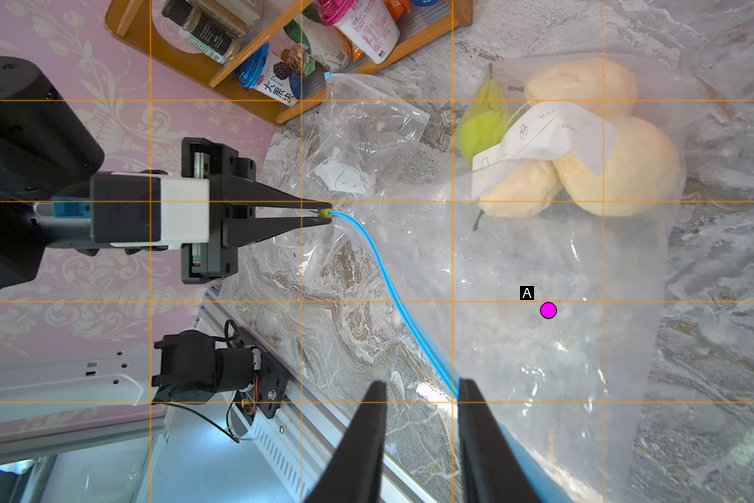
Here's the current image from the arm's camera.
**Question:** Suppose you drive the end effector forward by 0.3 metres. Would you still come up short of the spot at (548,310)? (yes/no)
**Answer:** No

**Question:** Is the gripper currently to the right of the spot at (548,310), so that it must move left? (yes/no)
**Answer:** No

